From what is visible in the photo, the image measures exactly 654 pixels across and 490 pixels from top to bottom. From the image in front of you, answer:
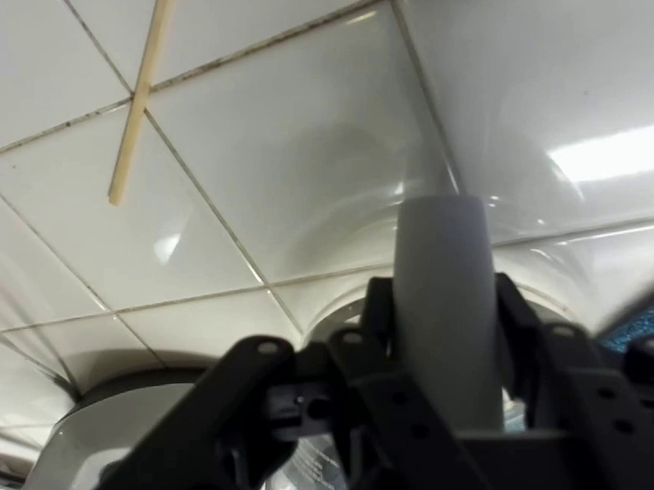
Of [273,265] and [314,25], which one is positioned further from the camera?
[273,265]

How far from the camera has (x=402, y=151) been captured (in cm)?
21.4

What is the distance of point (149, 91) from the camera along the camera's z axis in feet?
0.73

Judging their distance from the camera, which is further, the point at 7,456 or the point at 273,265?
the point at 7,456

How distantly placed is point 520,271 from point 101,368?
293 millimetres

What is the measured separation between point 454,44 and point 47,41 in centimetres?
15.6

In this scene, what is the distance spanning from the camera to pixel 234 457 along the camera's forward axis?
9.8 centimetres

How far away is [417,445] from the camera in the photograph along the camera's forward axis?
84mm

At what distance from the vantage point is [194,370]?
1.165ft

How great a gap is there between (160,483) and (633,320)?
0.22 metres

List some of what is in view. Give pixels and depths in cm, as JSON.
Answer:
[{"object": "thin stick", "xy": [142, 96], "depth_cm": 22.5}]

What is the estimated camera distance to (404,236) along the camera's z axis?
17.0 cm

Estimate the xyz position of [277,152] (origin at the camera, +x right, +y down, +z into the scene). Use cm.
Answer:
(-2.0, -3.8, 22.8)

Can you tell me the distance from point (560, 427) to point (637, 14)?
12.7 centimetres

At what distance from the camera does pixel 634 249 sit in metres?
0.22

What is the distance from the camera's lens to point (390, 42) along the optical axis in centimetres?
18.6

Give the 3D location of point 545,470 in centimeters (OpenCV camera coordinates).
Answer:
(3.5, 3.6, 8.8)

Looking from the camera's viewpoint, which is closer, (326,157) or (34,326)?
(326,157)
